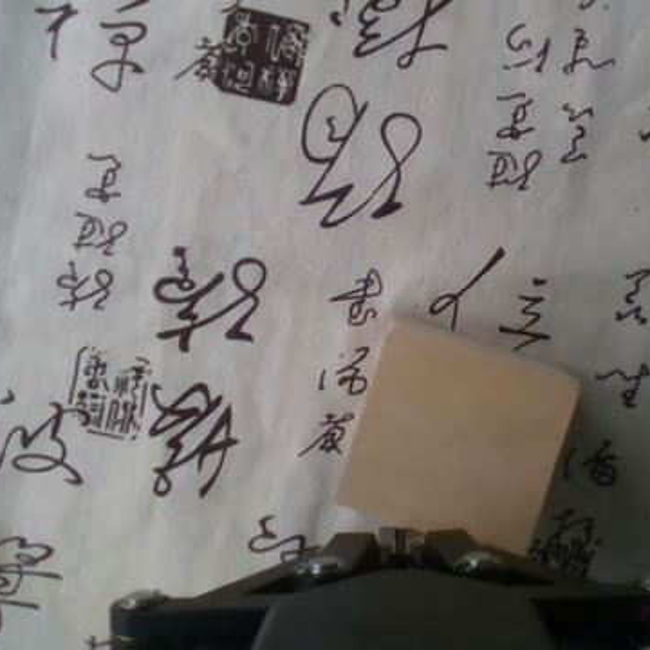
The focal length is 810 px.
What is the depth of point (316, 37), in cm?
30.1
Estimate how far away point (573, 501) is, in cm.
30.8
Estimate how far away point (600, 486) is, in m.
0.308
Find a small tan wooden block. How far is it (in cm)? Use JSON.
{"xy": [464, 423], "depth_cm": 24.7}
